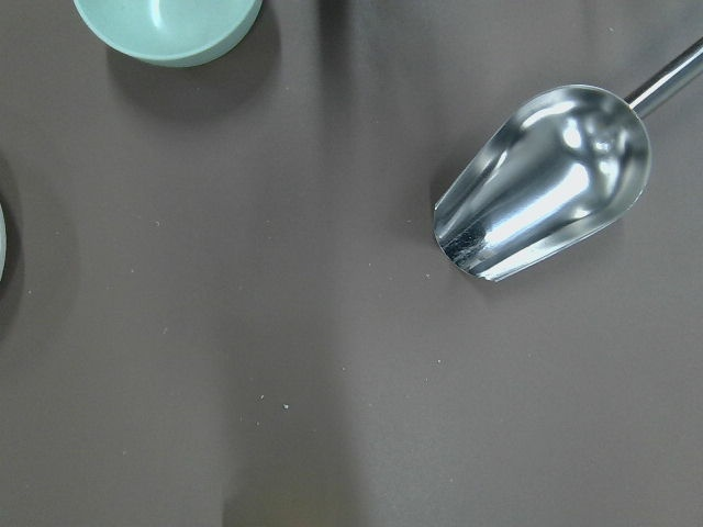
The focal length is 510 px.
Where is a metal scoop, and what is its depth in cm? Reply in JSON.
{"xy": [562, 170], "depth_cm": 34.8}
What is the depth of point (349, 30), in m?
0.384
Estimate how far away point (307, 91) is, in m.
0.385
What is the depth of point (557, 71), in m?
0.375
